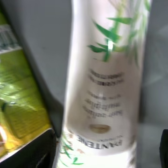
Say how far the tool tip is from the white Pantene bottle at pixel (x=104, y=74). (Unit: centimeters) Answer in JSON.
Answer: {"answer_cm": 4.2}
